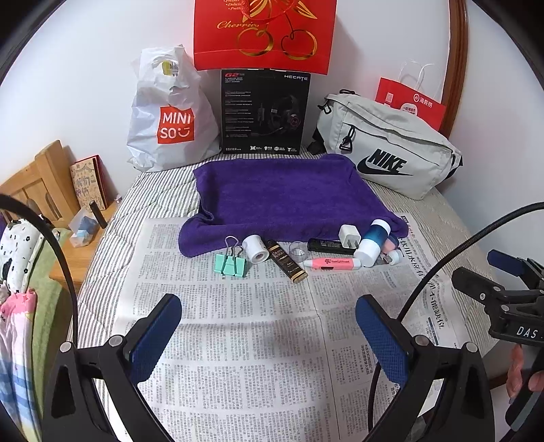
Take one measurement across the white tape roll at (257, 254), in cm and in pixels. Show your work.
Actual span ≈ 4.1 cm
Edges: (248, 237), (262, 262)
Apparent span = sqrt((262 - 248)^2 + (262 - 237)^2) = 29 px
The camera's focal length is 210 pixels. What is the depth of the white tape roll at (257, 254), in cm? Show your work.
Distance from the camera = focal length * actual span / apparent span = 210 * 4.1 / 29 = 29.7 cm
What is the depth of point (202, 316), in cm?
23.6
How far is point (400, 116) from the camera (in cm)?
38.5
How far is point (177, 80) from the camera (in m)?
0.282
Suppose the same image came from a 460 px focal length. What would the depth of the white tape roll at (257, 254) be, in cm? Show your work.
Distance from the camera = focal length * actual span / apparent span = 460 * 4.1 / 29 = 65.0 cm
